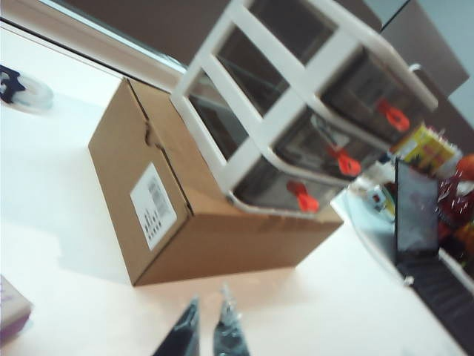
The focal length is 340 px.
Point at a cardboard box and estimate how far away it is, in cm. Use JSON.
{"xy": [211, 239], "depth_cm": 27.4}
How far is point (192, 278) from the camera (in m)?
0.312
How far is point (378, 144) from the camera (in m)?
0.314
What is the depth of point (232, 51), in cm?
31.6
